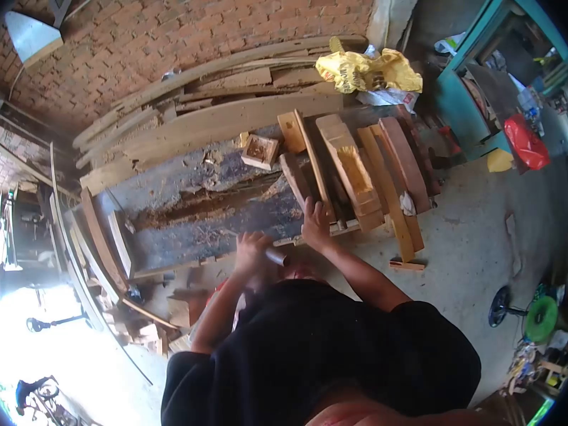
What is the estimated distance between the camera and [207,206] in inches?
35.40

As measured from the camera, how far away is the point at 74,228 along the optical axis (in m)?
0.70

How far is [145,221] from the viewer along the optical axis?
28.65 inches

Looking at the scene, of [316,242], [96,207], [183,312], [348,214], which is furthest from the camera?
[183,312]

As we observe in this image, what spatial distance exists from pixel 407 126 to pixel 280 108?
674 millimetres

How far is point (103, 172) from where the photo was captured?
101.6 cm

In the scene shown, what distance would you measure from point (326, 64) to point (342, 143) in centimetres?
78.4

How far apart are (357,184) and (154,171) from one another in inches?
29.63

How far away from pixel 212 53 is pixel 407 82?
1336 mm

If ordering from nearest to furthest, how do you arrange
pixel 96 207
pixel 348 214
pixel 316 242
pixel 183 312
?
pixel 316 242
pixel 348 214
pixel 96 207
pixel 183 312

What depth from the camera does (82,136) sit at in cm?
99.2

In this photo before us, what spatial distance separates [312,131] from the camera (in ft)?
2.28

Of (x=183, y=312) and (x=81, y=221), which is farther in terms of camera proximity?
(x=183, y=312)

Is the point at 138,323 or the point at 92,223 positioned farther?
the point at 138,323

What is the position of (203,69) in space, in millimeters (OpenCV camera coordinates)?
(-508, -927, 1121)

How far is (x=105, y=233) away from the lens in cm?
70.0

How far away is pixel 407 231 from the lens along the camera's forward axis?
647 millimetres

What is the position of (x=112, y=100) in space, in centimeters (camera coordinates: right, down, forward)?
(-132.4, -88.4, 113.9)

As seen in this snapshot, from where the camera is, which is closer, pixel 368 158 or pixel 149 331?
pixel 368 158

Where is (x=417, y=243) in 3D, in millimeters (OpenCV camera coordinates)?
(459, 104, 643)

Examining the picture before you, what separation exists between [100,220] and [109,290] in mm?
314

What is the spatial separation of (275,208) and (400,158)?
0.47 m

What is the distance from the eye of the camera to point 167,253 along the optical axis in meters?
0.70
